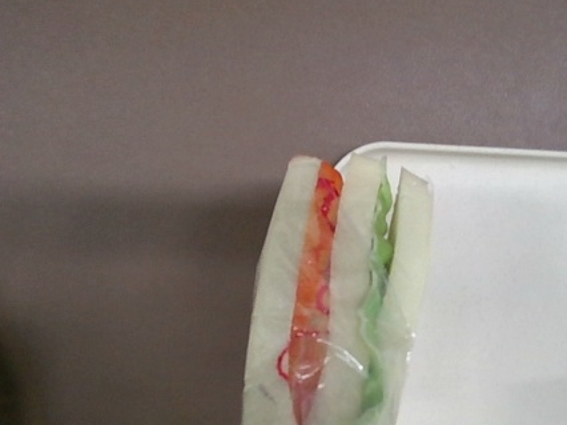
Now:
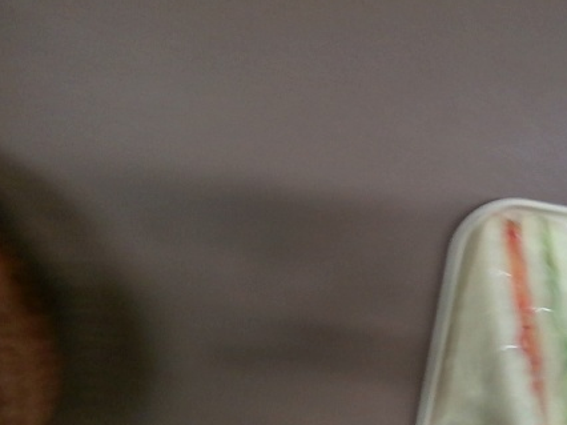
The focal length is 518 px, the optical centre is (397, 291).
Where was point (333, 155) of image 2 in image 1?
[175, 120]
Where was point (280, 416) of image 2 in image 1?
[169, 411]
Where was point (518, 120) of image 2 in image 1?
[366, 60]
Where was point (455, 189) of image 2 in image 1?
[313, 141]
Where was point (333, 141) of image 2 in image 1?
[172, 105]
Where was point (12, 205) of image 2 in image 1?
out of view
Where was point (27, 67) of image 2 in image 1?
out of view
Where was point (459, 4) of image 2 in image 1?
out of view
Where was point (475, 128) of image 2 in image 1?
[323, 73]
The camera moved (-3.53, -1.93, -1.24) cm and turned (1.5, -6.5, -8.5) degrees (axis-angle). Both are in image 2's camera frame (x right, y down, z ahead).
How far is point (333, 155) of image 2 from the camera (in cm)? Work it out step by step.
In image 1: (175, 120)
Lens distortion: small
With the camera's turn undone = (175, 120) rotated by (-1.5, 6.5, 8.5) degrees = (268, 116)
Disparity in x = 268 - 333 = -65 px
Pixels from centre = 268 - 397 = -129 px
Depth = (focal length * move right - pixels from centre * move ahead) / disparity = (518 * (-3.53) - (-129) * (-1.24)) / (-65) = (-1828.54 - 159.96) / (-65) = -1988.5 / (-65) = 30.6 cm
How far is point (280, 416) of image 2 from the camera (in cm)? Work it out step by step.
In image 1: (169, 411)
Lens distortion: small
With the camera's turn undone = (169, 411) rotated by (-1.5, 6.5, 8.5) degrees = (220, 390)
Disparity in x = 220 - 280 = -60 px
Pixels from centre = 220 - 397 = -177 px
Depth = (focal length * move right - pixels from centre * move ahead) / disparity = (518 * (-3.53) - (-177) * (-1.24)) / (-60) = (-1828.54 - 219.48) / (-60) = -2048.02 / (-60) = 34.1 cm
